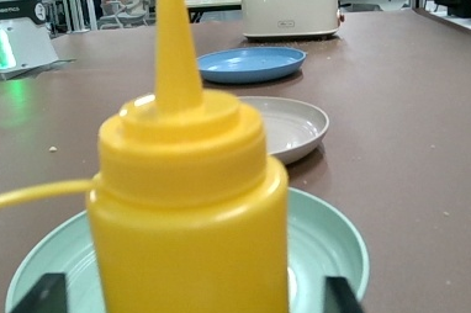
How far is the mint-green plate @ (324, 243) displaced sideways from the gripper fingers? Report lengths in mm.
right 71
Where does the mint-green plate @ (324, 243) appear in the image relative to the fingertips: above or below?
above
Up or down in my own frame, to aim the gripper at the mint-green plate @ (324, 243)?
down
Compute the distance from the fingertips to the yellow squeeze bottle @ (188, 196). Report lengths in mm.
84
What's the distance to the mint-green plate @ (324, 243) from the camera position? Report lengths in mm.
298
